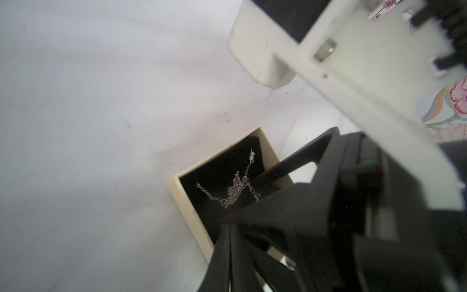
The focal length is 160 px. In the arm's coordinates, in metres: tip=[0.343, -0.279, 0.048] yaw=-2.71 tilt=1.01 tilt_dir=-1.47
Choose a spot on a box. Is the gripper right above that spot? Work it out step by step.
Box: at (202, 240)
Going straight down, the gripper lands at: (231, 234)
Error right in the picture: about -0.010 m
Error up in the picture: about -0.004 m
Picture right, in the arm's axes = (cos(yaw), sin(yaw)) = (cos(-2.71), sin(-2.71)) = (-0.908, -0.418)
Picture up, in the arm's axes = (-sin(yaw), cos(yaw)) = (0.418, -0.908)
Move = error right * picture right + error up * picture up = -0.010 * (-0.908, -0.418) + (-0.004) * (0.418, -0.908) = (0.007, 0.008) m
New position = tip + move = (0.343, -0.279) + (0.007, 0.008) = (0.350, -0.271) m
Length of the move = sqrt(0.007^2 + 0.008^2) = 0.011 m
Lined up (within 0.02 m)? 0.011 < 0.02, so yes
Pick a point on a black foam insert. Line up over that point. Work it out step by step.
Black foam insert: at (214, 177)
Going straight down, the gripper lands at: (231, 234)
Error right in the picture: about -0.007 m
Error up in the picture: about 0.035 m
Picture right, in the arm's axes = (cos(yaw), sin(yaw)) = (cos(-2.71), sin(-2.71)) = (-0.908, -0.418)
Picture up, in the arm's axes = (-sin(yaw), cos(yaw)) = (0.418, -0.908)
Move = error right * picture right + error up * picture up = -0.007 * (-0.908, -0.418) + 0.035 * (0.418, -0.908) = (0.021, -0.029) m
New position = tip + move = (0.343, -0.279) + (0.021, -0.029) = (0.364, -0.308) m
Length of the move = sqrt(0.021^2 + (-0.029)^2) = 0.036 m
Lined up already (within 0.02 m)? 0.036 >= 0.02, so no
